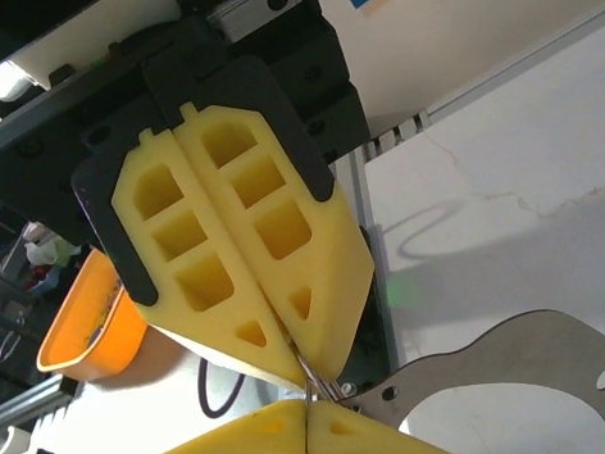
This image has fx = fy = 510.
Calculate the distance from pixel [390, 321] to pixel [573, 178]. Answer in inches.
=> 7.8 inches
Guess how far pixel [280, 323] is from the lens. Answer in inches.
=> 4.0 inches
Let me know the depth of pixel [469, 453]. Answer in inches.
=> 13.3 inches
